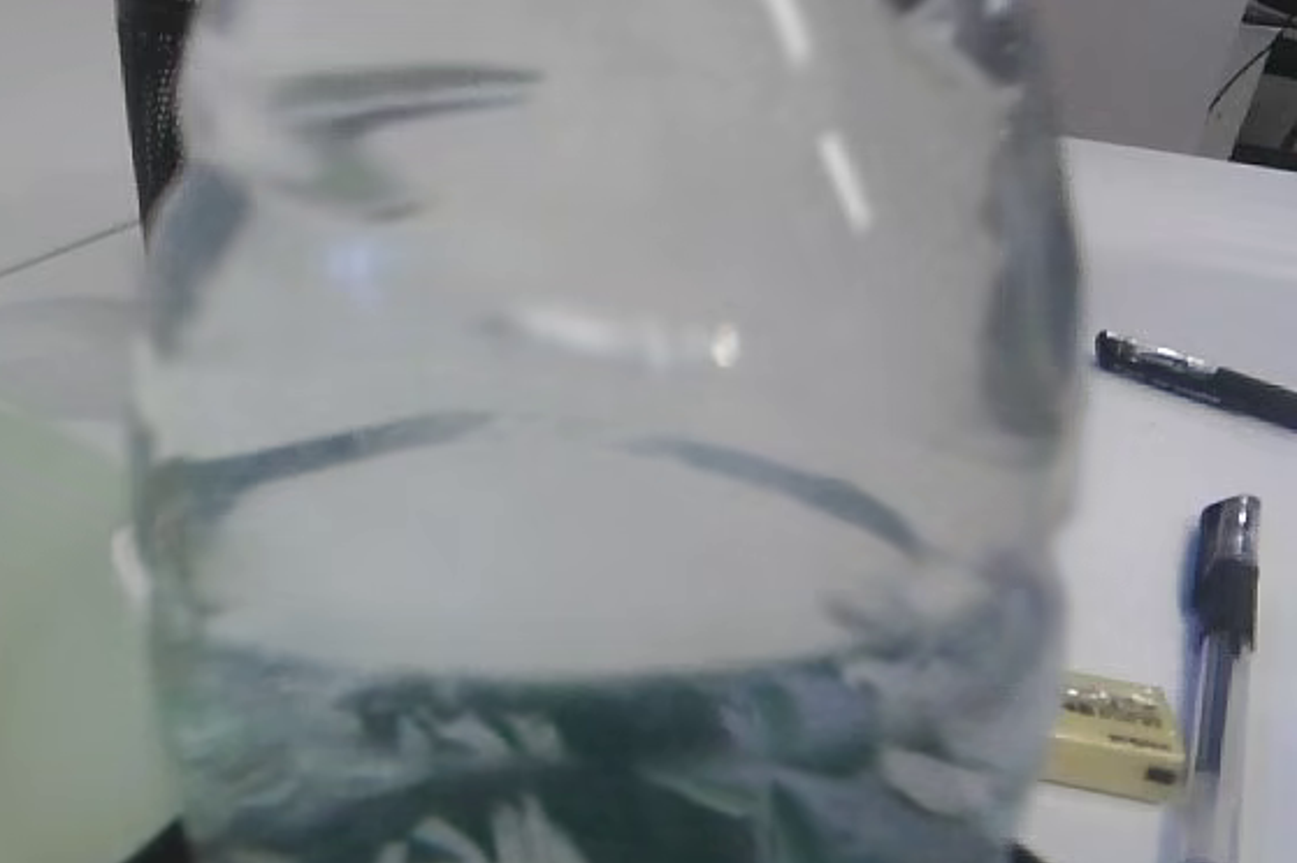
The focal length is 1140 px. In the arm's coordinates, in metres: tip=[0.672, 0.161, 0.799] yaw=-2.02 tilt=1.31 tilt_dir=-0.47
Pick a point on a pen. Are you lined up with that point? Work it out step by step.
Pen: pixel (1228, 569)
Where the gripper would land if lowered vertically: below the picture
Offset right in the picture: about 0.164 m
Offset up in the picture: about 0.139 m
Picture right, in the arm's axes = (cos(yaw), sin(yaw)) = (cos(-2.02), sin(-2.02)) = (-0.434, -0.901)
Picture up, in the arm's axes = (-sin(yaw), cos(yaw)) = (0.901, -0.434)
Move = offset right * picture right + offset up * picture up = 0.164 * (-0.434, -0.901) + 0.139 * (0.901, -0.434) = (0.054, -0.208) m
Target = tip + move = (0.672, 0.161) + (0.054, -0.208) = (0.726, -0.047) m
Distance to move = sqrt(0.054^2 + (-0.208)^2) = 0.215 m
Lined up (within 0.02 m)? 0.215 >= 0.02, so no
